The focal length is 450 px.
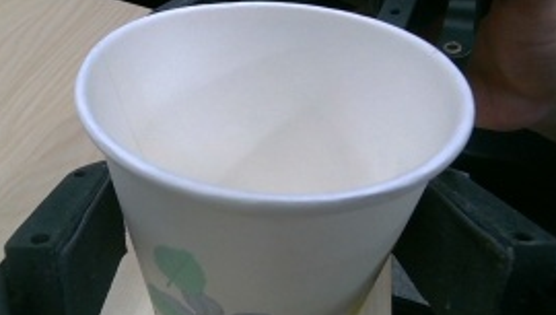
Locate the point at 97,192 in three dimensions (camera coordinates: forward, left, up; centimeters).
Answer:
(7.9, 3.3, -0.7)

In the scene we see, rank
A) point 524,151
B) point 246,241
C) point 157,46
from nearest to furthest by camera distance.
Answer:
point 246,241 < point 157,46 < point 524,151

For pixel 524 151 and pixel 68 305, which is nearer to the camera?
pixel 68 305

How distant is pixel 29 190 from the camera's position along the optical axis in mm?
283

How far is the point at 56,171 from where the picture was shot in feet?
0.983

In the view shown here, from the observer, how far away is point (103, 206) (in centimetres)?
8.0

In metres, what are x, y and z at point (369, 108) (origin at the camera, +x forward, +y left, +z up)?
(0.092, -0.018, 0.010)

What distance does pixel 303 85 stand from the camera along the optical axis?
3.86 inches

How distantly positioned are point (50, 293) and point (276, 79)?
6.1cm

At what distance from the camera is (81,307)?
0.234 feet

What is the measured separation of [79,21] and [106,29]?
31 millimetres

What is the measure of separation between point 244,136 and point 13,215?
0.235m

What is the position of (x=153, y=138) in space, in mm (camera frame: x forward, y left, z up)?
(90, 26, 4)

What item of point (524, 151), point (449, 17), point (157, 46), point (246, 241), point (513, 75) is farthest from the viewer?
point (524, 151)

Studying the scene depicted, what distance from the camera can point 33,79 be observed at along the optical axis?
1.184 feet

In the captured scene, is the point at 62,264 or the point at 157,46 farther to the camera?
the point at 157,46

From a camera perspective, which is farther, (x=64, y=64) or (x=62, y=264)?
(x=64, y=64)

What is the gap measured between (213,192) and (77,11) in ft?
1.562

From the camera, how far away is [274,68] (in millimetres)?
98

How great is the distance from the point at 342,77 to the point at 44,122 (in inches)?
12.02

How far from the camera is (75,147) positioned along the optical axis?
0.320 m

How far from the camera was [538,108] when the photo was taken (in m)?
0.262

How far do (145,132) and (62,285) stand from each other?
0.035 metres
